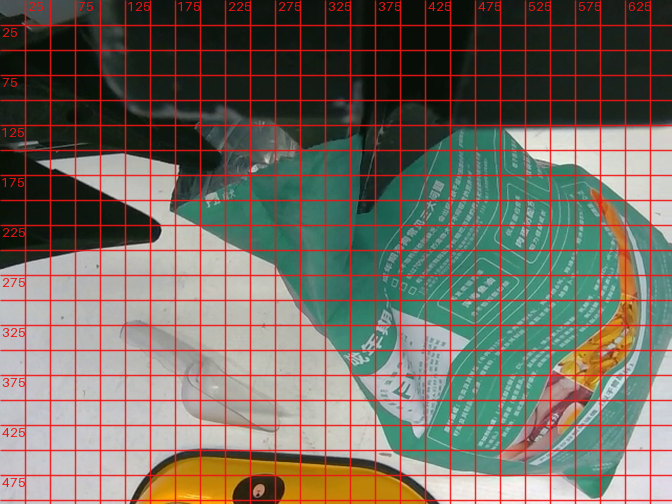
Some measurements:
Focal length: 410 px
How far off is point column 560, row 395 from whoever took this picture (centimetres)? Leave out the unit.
22.0
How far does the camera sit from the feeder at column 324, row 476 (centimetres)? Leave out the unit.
41.2
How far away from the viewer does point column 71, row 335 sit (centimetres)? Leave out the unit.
52.9
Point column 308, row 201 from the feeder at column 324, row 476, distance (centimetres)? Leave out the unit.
38.7
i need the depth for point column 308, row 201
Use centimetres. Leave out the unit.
11.0
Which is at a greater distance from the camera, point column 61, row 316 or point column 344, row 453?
point column 61, row 316
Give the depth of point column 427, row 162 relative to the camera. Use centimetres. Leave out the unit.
16.6
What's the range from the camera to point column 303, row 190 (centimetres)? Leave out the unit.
10.7
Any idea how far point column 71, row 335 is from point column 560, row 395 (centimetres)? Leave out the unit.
55.9
